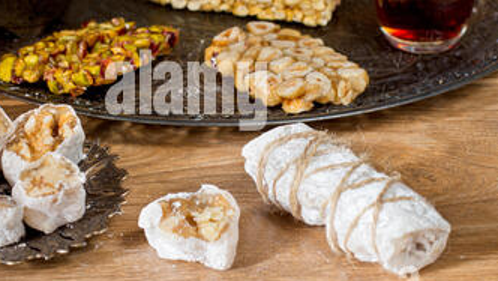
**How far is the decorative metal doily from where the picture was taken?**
Estimated at 54.5 cm.

